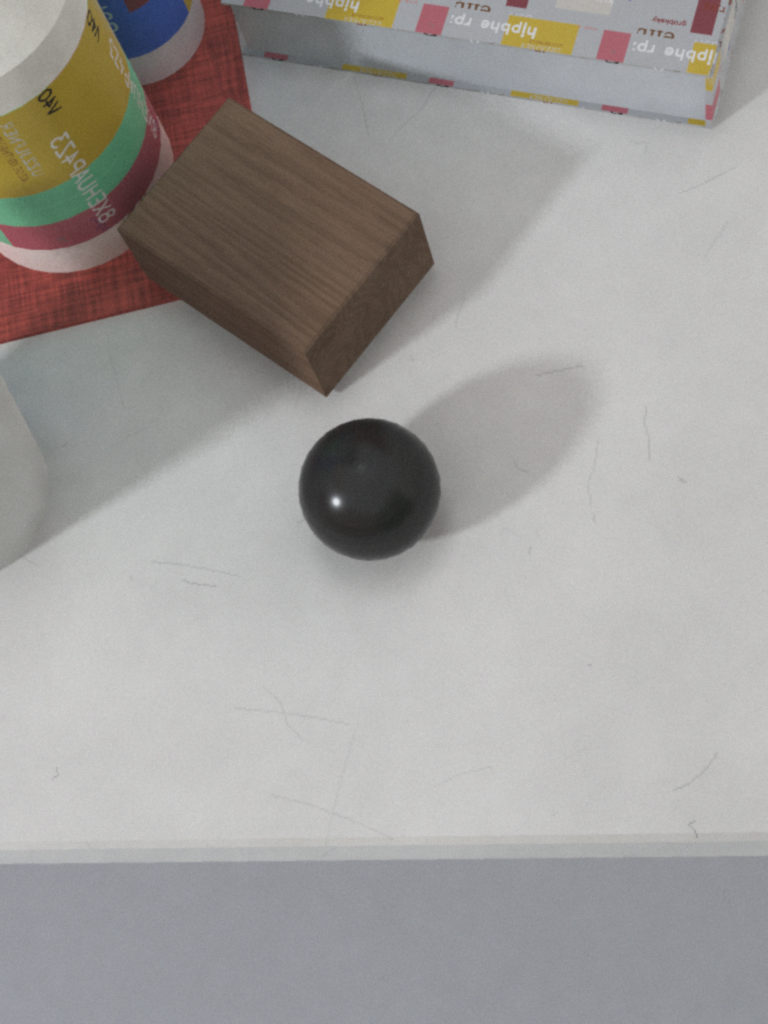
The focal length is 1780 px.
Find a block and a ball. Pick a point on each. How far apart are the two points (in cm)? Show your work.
Block: pixel (278, 245), depth ≈ 51.3 cm
Ball: pixel (369, 489), depth ≈ 47.8 cm
Offset in the image plane ≈ 7.5 cm
Depth offset = 51.3 - 47.8 = 3.5 cm
Distance = √(offset in the image plane² + depth offset²) = √(7.5² + 3.5²) = 8.3 cm
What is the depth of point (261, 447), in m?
0.530
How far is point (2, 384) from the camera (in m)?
0.487
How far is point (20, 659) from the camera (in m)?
0.519
